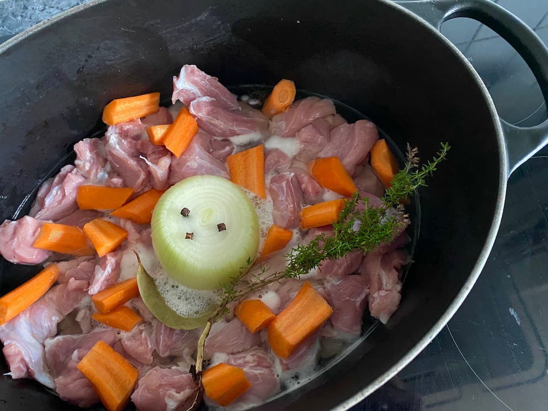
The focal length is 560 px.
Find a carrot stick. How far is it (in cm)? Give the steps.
Location: (298, 320)
Opposite edges: (273, 350), (319, 295)
Size in the image = sqrt((319 - 273)**2 + (350 - 295)**2) = 72 px
Real size ~ 4.7 cm
Depth = focal length * real size / size in the image = 560 * 4.7 / 72 = 36.6 cm
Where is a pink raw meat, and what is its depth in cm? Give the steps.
Location: (227, 118)
Opposite edges: (189, 110), (267, 128)
Size in the image = sqrt((267 - 189)**2 + (128 - 110)**2) = 80 px
Real size ~ 6.3 cm
Depth = focal length * real size / size in the image = 560 * 6.3 / 80 = 44.1 cm
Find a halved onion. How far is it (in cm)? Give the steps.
Location: (204, 231)
Opposite edges: (197, 288), (211, 175)
Size in the image = sqrt((211 - 197)**2 + (288 - 175)**2) = 114 px
Real size ~ 7.7 cm
Depth = focal length * real size / size in the image = 560 * 7.7 / 114 = 37.8 cm
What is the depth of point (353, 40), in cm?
40.2
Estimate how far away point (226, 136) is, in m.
0.443
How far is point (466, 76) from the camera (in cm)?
35.1
